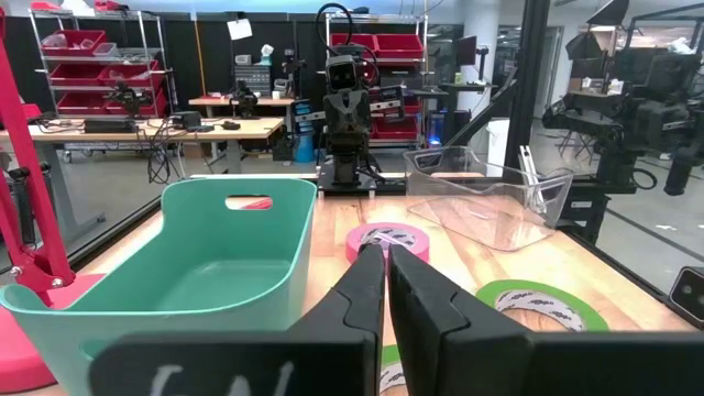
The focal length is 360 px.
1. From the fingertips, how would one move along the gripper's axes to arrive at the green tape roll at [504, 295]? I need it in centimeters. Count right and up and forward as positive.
15, -17, 23
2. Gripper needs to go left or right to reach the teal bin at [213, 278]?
left
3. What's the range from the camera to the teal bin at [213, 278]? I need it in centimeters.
44
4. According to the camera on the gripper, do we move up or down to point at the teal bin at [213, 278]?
down
